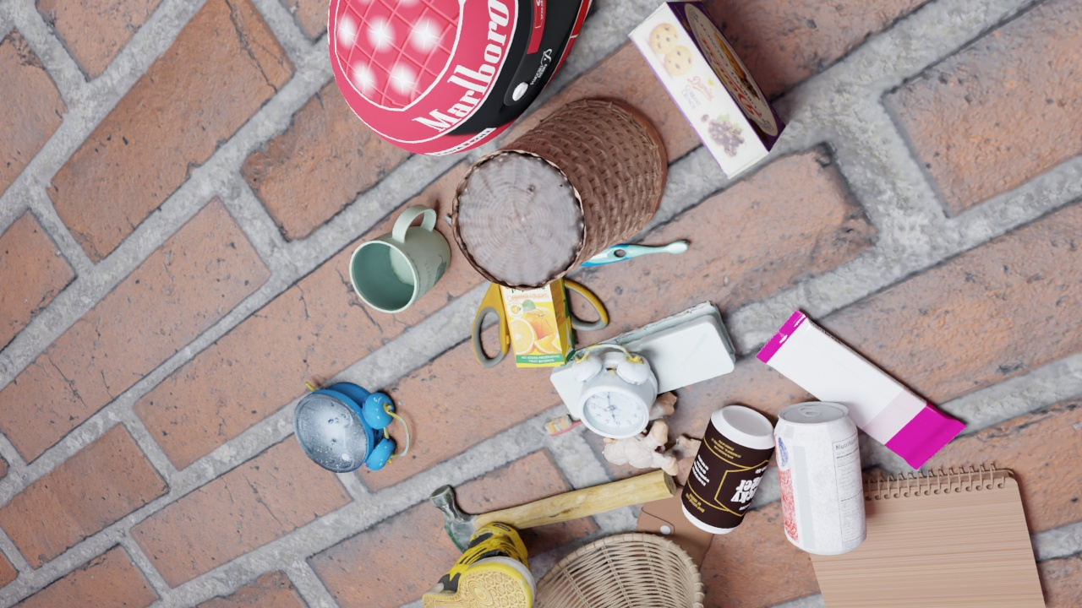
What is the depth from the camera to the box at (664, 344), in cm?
84.3
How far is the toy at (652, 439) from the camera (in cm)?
87.4
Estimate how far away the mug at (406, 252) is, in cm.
87.0
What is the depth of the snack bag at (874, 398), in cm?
78.2
